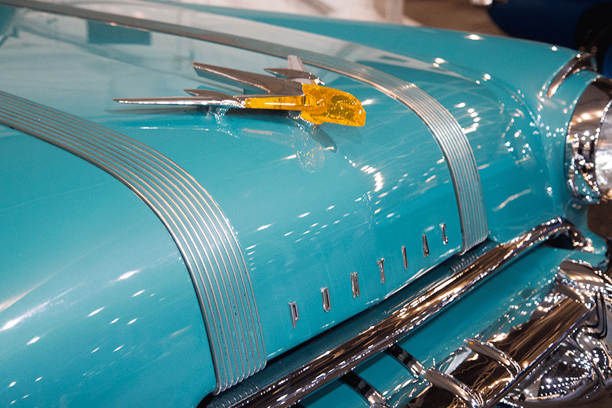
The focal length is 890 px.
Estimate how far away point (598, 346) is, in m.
1.428
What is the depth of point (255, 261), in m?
1.134
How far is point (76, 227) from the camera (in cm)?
107.3
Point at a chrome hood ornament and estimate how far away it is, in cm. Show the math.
Position in the image: (271, 94)
Edges: (114, 100), (360, 102)
Size in pixels = sqrt((360 - 114)**2 + (102 - 100)**2) = 246 px
Real size ~ 35.9 cm
Depth = focal length * real size / size in pixels = 890 * 35.9 / 246 = 129.9 cm
